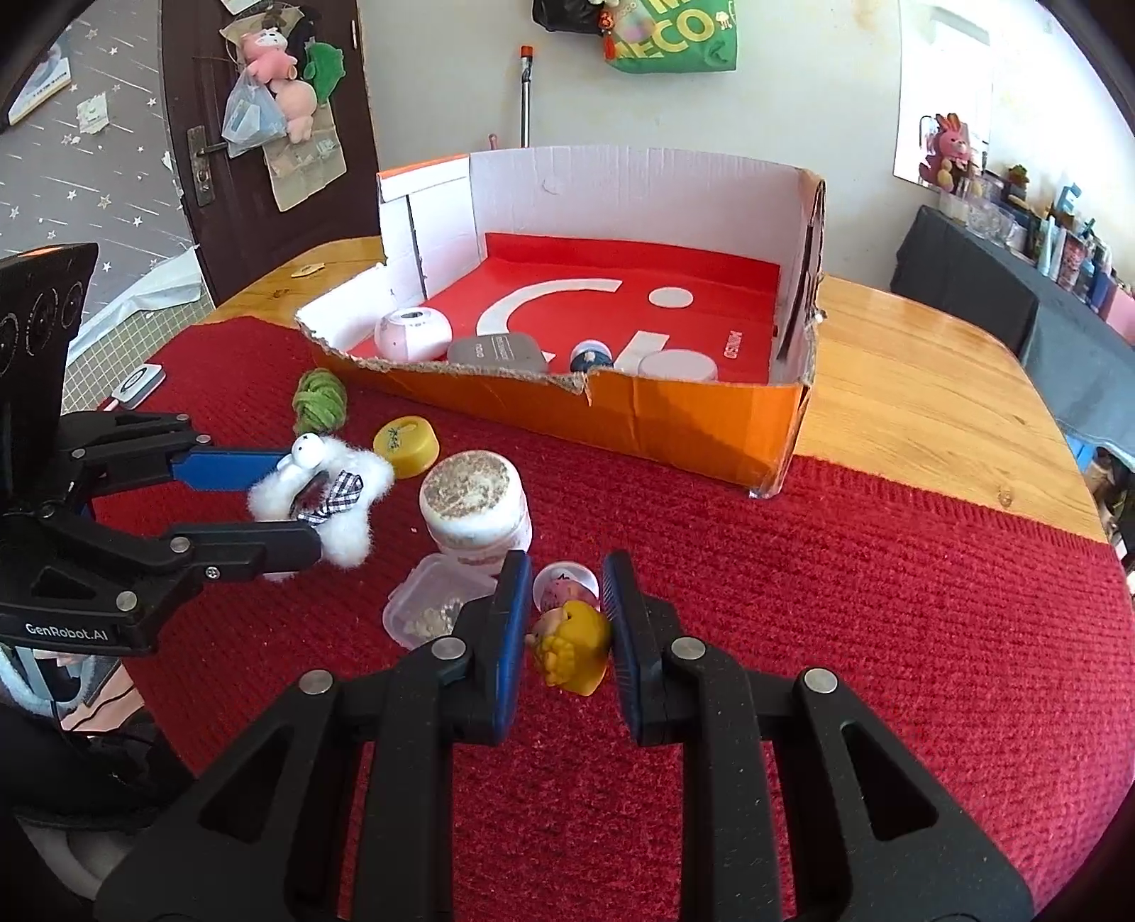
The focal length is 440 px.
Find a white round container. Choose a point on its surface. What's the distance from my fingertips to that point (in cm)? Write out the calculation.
Where the fingertips would meet: pixel (567, 573), depth: about 12.9 cm
White round container: pixel (470, 501), depth: about 13.5 cm
Ahead = object depth - fingertip depth = 13.5 - 12.9 = 0.6 cm
Right of the fingertips: about -3.0 cm
Down from the fingertips: about -2.1 cm
Distance = sqrt(ahead^2 + right^2 + down^2) = sqrt(0.6^2 + (-3.0)^2 + (-2.1)^2) = 3.7 cm
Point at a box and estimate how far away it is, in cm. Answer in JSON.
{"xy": [585, 228], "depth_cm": 32.5}
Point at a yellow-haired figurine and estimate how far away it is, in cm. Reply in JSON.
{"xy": [569, 642], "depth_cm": 9.5}
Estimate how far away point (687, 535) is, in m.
0.153
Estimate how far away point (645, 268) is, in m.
0.322
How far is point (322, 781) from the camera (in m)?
0.045
